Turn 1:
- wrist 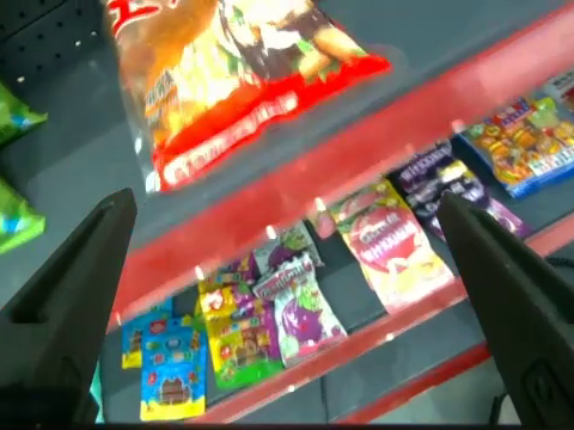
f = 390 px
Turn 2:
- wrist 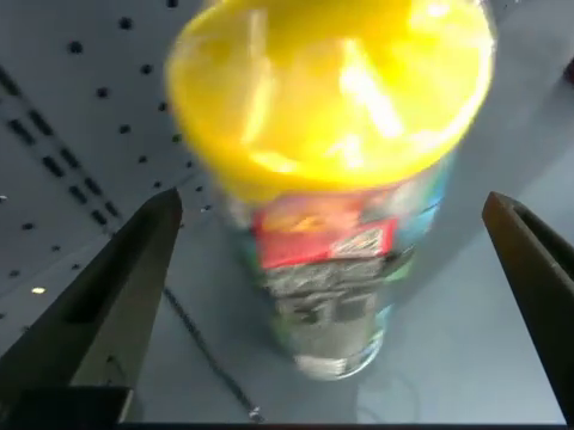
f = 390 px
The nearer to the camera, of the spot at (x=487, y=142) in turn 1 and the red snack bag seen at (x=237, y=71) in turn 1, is the red snack bag seen at (x=237, y=71) in turn 1.
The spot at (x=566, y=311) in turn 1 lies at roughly 88 millimeters from the camera.
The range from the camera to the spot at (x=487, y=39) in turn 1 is 260 millimeters.
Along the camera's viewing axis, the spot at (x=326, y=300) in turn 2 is 134 millimeters out.
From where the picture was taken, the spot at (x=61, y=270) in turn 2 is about 268 millimeters away.
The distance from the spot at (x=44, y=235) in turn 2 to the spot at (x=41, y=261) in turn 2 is 21 millimeters.
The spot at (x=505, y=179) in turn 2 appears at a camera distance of 314 millimeters.
